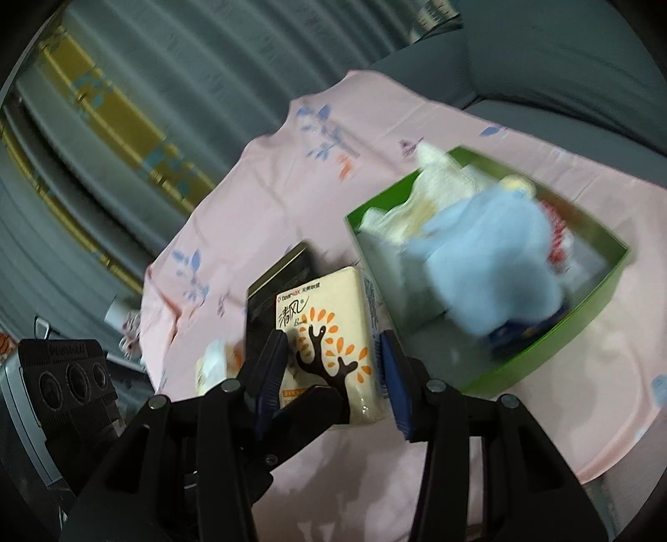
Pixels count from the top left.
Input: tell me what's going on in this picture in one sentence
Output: a black gripper is reaching around a cream packet with a tree design on a pink-covered table, next to an open green-edged box holding some soft-looking items, with a grey couch and curtain behind.
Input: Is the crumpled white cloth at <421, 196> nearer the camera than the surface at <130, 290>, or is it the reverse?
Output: crumpled white cloth at <421, 196>
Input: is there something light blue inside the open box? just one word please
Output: yes
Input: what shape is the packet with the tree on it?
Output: it's a rectangular block with slightly rounded edges.
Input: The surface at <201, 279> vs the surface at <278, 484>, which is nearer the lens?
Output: surface at <278, 484>
